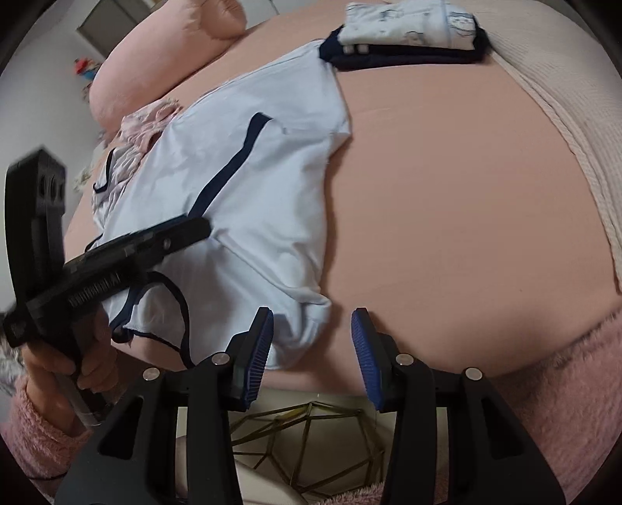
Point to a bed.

column 447, row 194

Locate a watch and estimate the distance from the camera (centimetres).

watch not found

